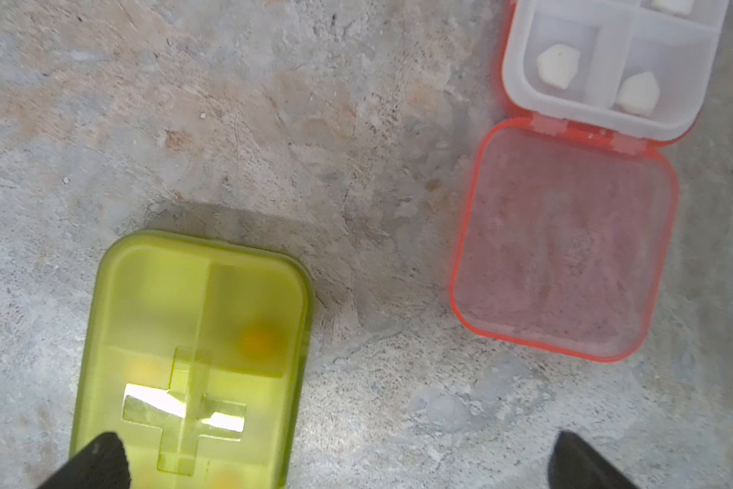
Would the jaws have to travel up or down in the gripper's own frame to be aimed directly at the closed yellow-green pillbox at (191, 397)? Down
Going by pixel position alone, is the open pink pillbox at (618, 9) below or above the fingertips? Above
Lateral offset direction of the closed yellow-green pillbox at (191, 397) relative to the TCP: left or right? Left
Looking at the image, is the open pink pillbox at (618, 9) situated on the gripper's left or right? Right
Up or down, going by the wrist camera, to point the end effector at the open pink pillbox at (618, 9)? Up
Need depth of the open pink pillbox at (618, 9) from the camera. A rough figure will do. About 15 cm
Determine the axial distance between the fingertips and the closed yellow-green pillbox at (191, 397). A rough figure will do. About 4 cm
